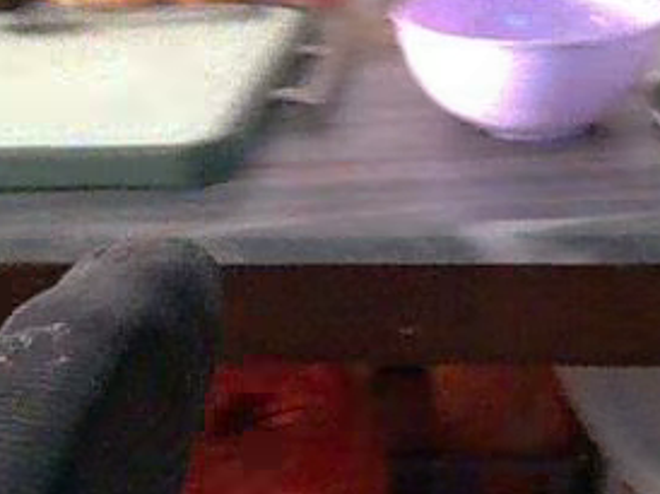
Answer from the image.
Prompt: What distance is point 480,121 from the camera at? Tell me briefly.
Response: Its depth is about 19 inches.

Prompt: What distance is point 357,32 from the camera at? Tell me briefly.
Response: Its depth is about 27 inches.

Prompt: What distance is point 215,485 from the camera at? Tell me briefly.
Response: Its depth is about 26 inches.

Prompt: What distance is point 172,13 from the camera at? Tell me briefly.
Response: Its depth is about 27 inches.

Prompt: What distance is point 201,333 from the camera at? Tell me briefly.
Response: Its depth is about 4 inches.

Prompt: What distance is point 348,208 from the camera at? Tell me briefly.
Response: Its depth is about 17 inches.

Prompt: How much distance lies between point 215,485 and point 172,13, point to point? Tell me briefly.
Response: Best guess: 13 inches.

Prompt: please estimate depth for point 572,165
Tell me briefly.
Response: I'd estimate 18 inches.

